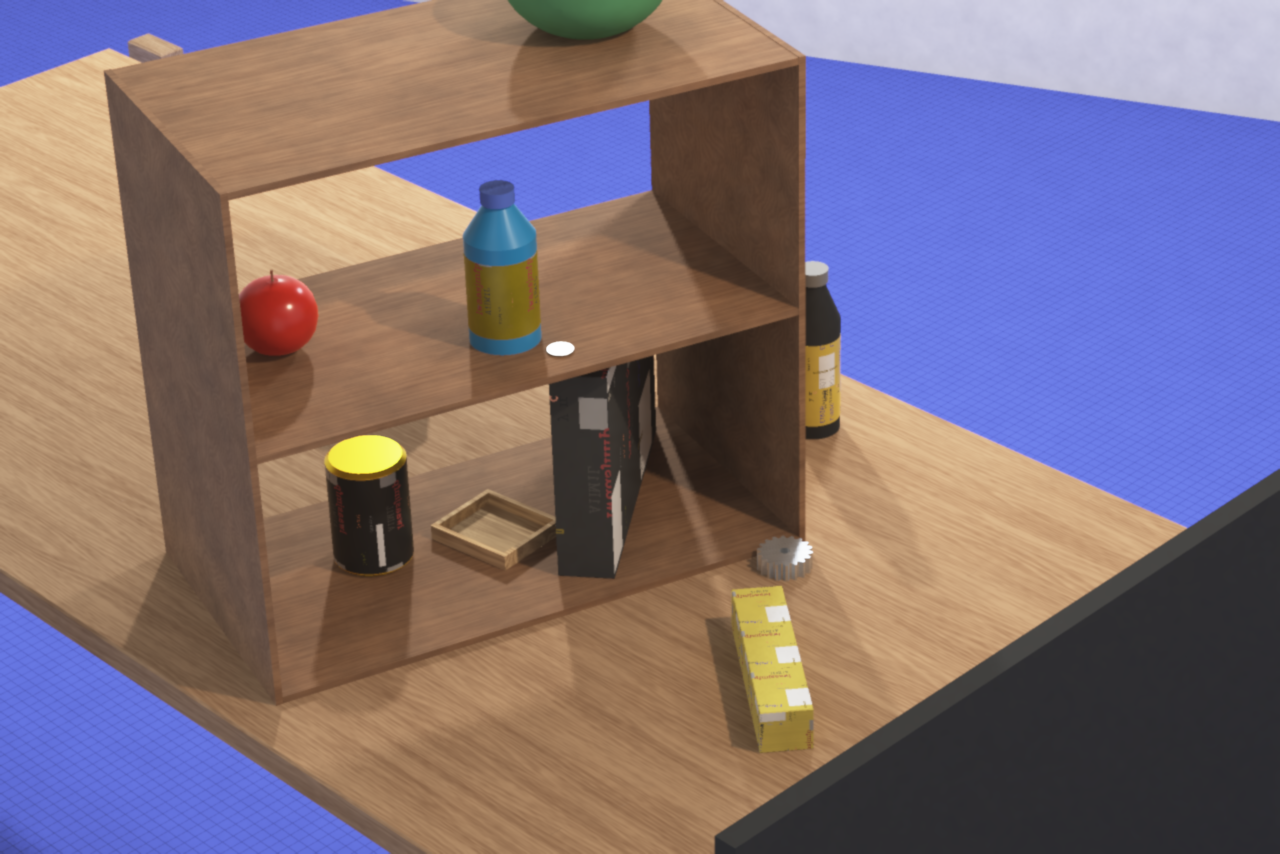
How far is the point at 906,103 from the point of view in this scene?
5679mm

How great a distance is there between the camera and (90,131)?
3556 millimetres

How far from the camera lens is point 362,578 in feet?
8.76

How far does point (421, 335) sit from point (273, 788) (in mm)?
1427

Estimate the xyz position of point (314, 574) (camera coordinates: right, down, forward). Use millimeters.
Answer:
(-297, 135, 2678)

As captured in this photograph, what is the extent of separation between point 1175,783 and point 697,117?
73.8cm

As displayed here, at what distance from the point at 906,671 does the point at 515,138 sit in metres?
3.19

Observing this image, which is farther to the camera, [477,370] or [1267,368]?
[1267,368]

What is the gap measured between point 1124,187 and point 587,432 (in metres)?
2.94

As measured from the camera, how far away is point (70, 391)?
300.0 cm

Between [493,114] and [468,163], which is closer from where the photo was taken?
[493,114]

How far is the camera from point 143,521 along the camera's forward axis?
9.114 feet

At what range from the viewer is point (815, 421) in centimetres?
286.4

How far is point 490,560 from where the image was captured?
2683 millimetres

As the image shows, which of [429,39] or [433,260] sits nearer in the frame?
[429,39]

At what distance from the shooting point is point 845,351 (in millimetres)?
4829

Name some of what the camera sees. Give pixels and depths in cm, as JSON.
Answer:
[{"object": "gear", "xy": [784, 558], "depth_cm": 266.0}, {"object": "coin", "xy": [560, 349], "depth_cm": 253.3}]

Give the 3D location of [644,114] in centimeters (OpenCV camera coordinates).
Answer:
(0.9, -60.4, 566.9)
